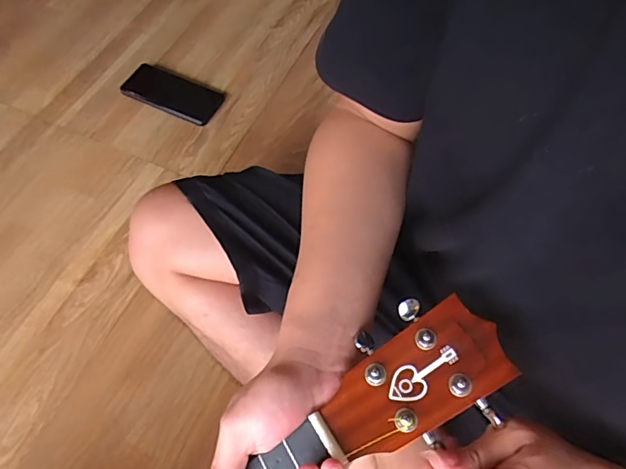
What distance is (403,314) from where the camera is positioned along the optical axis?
34.1 cm

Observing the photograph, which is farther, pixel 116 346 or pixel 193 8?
pixel 193 8

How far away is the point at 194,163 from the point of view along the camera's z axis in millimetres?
765

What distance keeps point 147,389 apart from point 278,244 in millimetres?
265

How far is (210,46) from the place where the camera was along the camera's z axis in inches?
36.05

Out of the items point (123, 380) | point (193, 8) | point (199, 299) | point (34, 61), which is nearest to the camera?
point (199, 299)

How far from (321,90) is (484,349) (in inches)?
25.16

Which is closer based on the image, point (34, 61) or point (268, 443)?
point (268, 443)

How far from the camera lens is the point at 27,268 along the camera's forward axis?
0.669 m

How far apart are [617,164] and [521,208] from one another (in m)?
0.054

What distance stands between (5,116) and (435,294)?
758 millimetres

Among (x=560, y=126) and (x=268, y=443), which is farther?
(x=268, y=443)

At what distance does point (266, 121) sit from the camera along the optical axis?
2.693 feet

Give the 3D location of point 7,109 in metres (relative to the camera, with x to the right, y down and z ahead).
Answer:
(-0.505, -0.206, 0.804)

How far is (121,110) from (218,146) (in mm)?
180

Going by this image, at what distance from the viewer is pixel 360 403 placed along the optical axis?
0.309 m

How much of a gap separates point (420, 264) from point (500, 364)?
0.146 metres

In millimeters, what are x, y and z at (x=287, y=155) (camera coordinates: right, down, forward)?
(-42, -129, 791)

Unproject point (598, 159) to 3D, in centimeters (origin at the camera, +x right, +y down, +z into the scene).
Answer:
(13.6, -3.6, 23.3)

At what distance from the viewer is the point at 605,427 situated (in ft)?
1.096

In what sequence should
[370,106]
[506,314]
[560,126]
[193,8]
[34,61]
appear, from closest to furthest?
[560,126] < [506,314] < [370,106] < [34,61] < [193,8]

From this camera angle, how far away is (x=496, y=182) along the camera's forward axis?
0.904 feet

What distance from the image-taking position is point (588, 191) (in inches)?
9.55
